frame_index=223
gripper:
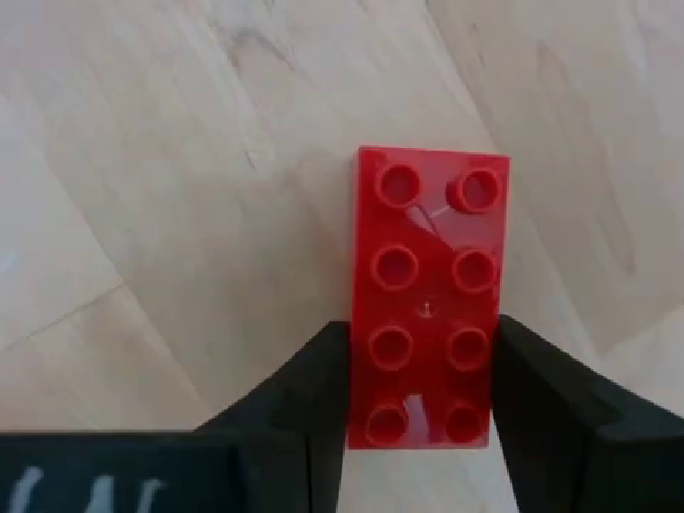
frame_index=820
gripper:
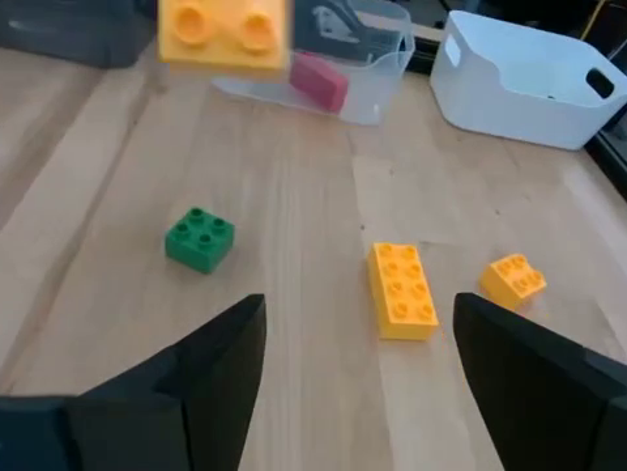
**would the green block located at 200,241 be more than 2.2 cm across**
Yes

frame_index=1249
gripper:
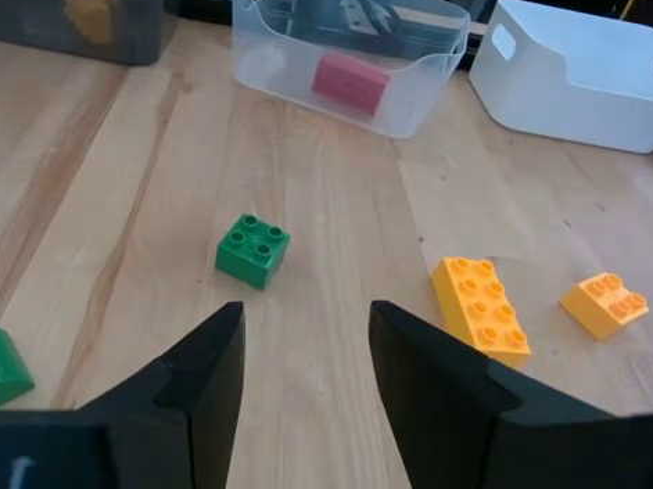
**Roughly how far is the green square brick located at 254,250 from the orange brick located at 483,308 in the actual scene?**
About 12.1 cm

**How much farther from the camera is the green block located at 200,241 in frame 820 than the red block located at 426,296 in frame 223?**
15.6 cm

